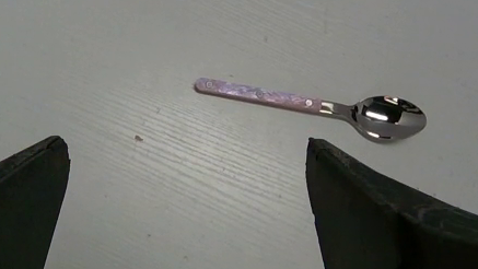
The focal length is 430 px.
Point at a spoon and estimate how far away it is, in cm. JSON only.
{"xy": [385, 119], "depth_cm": 38.1}
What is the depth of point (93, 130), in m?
0.359
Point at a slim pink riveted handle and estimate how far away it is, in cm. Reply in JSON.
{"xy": [239, 92], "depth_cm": 38.3}
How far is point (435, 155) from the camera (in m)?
0.401
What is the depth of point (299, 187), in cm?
37.2
